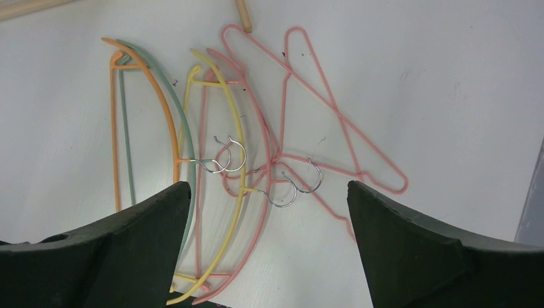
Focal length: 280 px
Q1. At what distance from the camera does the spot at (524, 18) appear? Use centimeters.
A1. 47 cm.

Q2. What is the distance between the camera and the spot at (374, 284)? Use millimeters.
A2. It's 115 mm away.

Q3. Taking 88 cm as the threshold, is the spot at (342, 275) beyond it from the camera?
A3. no

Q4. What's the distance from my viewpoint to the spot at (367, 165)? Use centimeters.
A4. About 46 cm.

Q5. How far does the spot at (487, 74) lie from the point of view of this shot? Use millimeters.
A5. 471 mm from the camera.

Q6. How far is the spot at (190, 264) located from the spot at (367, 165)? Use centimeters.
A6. About 33 cm.

